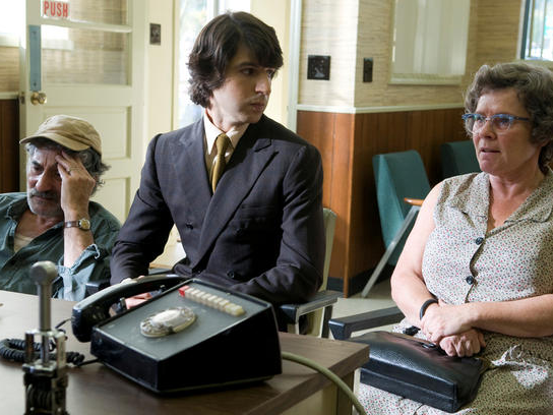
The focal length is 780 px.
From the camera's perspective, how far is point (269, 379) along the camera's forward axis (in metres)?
1.10

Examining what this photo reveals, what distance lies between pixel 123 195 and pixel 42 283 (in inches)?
143

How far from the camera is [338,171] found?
4543 millimetres

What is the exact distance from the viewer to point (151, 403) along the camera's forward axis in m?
1.00

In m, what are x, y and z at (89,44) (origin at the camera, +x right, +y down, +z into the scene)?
(-1.00, -0.87, 4.18)

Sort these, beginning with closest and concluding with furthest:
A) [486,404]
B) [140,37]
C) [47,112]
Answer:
[486,404] < [47,112] < [140,37]

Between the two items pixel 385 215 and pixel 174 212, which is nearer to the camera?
pixel 174 212

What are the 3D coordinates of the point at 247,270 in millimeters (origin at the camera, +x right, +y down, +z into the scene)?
(-77, 165, 2064)

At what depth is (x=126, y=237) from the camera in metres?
2.19

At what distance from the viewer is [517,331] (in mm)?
1871

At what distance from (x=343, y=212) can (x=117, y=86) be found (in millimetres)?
1463

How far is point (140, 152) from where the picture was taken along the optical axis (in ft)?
15.0

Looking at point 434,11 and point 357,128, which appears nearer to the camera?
point 357,128

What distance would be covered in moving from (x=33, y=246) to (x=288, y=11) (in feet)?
15.3

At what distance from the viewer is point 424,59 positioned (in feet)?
17.3

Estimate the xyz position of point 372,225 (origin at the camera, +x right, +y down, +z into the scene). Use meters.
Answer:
(0.60, 0.11, 4.86)

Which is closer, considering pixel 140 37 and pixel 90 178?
pixel 90 178

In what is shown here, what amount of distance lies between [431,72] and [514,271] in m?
3.70

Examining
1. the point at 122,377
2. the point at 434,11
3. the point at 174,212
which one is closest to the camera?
the point at 122,377

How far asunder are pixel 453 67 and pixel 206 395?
16.7ft

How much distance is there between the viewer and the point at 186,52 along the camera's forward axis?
621 centimetres

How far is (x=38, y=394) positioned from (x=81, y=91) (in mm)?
3319

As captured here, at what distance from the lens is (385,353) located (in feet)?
5.90
